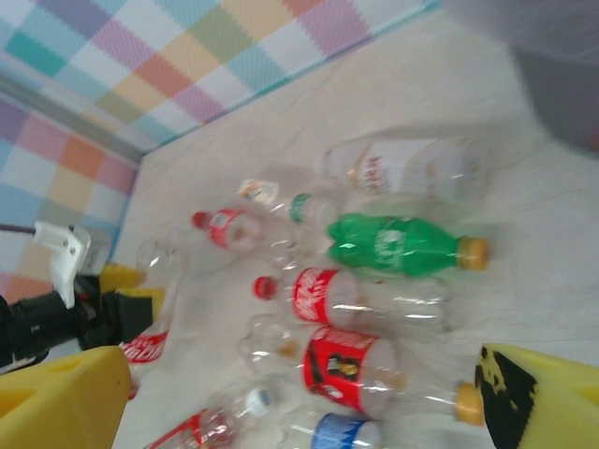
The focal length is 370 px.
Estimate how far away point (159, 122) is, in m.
0.867
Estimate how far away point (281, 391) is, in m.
0.439
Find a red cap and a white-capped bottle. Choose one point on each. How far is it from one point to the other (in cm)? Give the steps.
Red cap: pixel (265, 285), depth: about 46.3 cm
White-capped bottle: pixel (445, 170), depth: about 34.2 cm
Gap in the image plane: about 21.9 cm
Depth gap = 46.3 - 34.2 = 12.1 cm
Straight-line distance = sqrt(gap in the image plane^2 + depth gap^2) = sqrt(21.9^2 + 12.1^2) = 25.0 cm
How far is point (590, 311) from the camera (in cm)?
29.0
